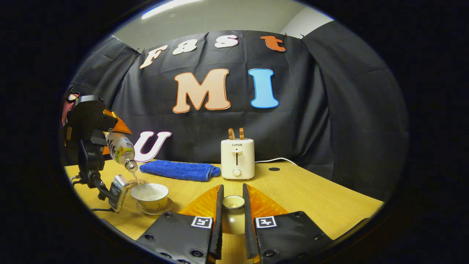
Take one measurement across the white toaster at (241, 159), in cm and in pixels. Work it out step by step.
Physical size ≈ 13.0 cm
Edge pixels: (221, 159), (254, 159)
Apparent size = 254 - 221 = 33 px
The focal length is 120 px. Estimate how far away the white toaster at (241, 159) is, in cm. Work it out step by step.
Distance from the camera = focal length * physical size / apparent size = 120 * 13.0 / 33 = 47.3 cm
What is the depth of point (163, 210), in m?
0.16
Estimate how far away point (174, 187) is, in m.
0.34
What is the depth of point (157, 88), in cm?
75.1
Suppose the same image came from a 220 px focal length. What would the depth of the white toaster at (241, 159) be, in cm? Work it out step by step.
Distance from the camera = focal length * physical size / apparent size = 220 * 13.0 / 33 = 86.7 cm
